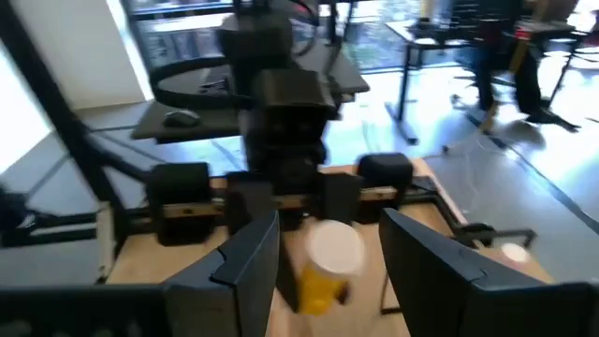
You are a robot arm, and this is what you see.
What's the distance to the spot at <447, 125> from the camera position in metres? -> 2.70
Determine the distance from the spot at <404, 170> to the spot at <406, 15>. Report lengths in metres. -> 3.79
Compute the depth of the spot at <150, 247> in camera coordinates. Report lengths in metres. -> 0.67
